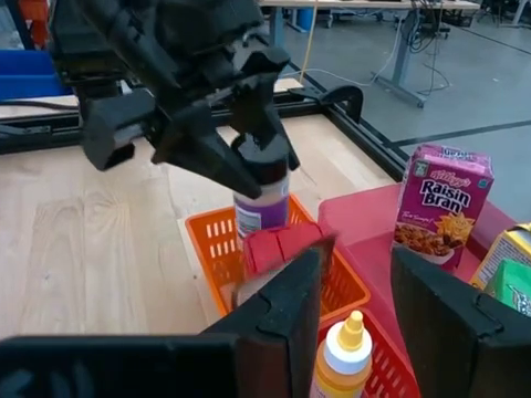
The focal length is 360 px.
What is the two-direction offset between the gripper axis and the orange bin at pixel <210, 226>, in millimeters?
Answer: 116 mm to the left, 90 mm down
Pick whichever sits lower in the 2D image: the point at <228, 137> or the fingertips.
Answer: the fingertips
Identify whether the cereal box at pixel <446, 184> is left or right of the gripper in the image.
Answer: right
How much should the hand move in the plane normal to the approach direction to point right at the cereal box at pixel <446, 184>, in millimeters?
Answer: 108 mm to the right, 47 mm down
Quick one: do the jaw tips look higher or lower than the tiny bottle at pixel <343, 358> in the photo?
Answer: higher
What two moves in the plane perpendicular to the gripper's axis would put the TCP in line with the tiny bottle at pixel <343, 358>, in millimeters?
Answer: 3 mm to the right, 97 mm down
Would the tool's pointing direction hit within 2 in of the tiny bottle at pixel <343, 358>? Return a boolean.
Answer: false
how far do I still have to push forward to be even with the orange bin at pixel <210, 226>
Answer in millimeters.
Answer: about 221 mm
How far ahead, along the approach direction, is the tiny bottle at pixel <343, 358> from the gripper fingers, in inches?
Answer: about 2.4 in
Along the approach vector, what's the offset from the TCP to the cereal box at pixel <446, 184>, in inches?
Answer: about 8.7 in
